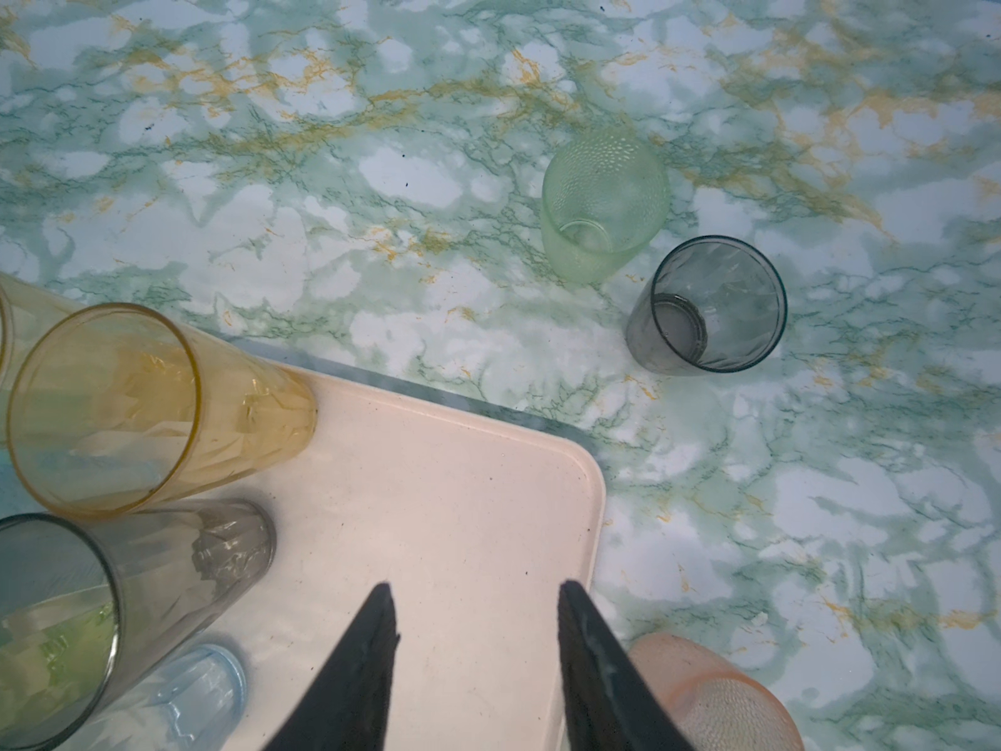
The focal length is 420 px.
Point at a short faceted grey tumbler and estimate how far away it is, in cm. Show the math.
Location: (130, 592)
Opposite edges: (13, 516), (143, 675)
Apparent span = √((143 − 13)² + (675 − 516)²) = 205 px
Actual span ≈ 8.0 cm
Depth = focal length × actual span ÷ apparent span = 420 × 8.0 ÷ 205 = 16.4 cm
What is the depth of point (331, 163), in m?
0.348
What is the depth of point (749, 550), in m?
0.286
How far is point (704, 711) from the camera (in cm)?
20.0
